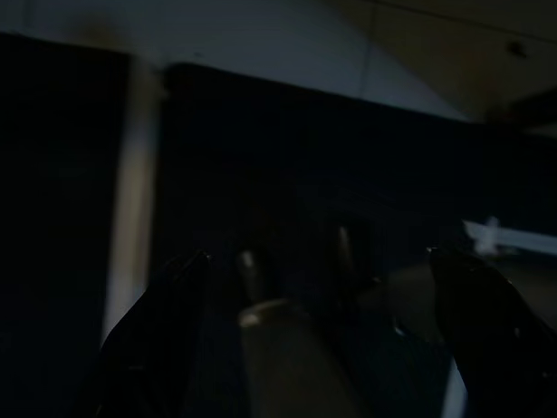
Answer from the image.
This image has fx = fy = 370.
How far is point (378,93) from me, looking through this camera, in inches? About 25.9in.
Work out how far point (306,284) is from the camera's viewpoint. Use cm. Its depth is about 63.0cm.
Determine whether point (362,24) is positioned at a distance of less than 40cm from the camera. no
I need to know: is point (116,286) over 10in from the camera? yes
